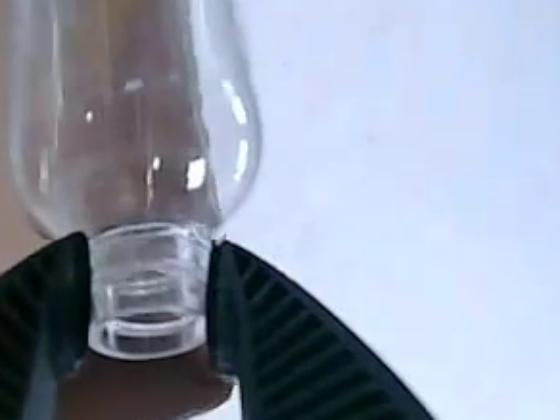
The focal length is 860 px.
The distance between the lens and the point at (342, 405) is 10.3 cm.
The distance between the lens and the point at (417, 246) is 38.6 cm.
The distance between the lens and the point at (369, 45) is 35.9 cm.
